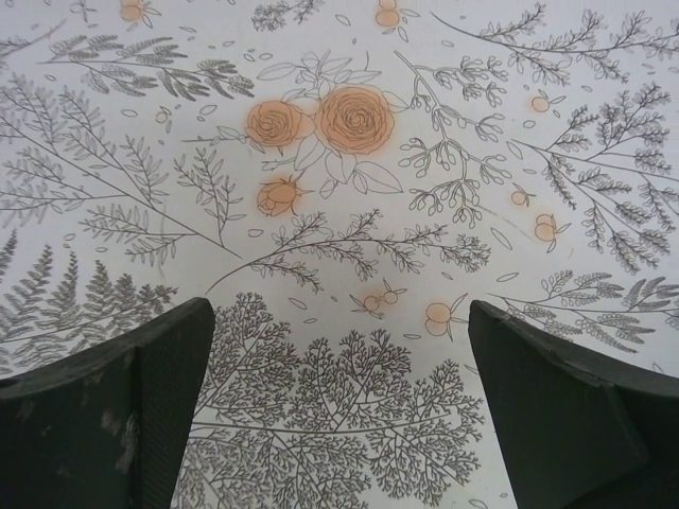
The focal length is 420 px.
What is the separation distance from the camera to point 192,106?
211 mm

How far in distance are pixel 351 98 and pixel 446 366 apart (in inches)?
5.50

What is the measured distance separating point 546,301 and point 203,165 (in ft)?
0.576

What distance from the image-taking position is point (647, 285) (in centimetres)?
19.3

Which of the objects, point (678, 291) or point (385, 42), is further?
point (385, 42)

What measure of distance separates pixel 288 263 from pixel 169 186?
70 millimetres

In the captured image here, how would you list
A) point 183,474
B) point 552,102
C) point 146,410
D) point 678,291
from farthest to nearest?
point 552,102 > point 678,291 > point 183,474 > point 146,410

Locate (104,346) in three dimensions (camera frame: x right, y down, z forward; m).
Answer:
(-0.055, 0.021, 0.098)

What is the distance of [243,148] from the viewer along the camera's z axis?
0.206 metres

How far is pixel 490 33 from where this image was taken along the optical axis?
8.84 inches

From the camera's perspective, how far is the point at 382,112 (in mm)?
212

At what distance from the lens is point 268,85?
215mm

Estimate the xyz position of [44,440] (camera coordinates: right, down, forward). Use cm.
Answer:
(-4.7, 3.0, 6.6)

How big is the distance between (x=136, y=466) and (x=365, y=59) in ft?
0.677

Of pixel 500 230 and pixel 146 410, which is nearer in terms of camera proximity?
pixel 146 410

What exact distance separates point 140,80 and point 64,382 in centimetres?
19.0

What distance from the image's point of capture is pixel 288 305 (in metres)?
0.188

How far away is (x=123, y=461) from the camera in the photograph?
0.088 metres

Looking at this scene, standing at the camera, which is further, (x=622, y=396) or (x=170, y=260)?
(x=170, y=260)

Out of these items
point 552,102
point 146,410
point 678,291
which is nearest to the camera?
point 146,410

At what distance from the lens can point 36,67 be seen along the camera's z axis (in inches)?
8.50

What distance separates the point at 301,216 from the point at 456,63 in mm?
118

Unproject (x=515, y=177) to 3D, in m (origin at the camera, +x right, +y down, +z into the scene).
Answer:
(0.089, -0.038, 0.205)
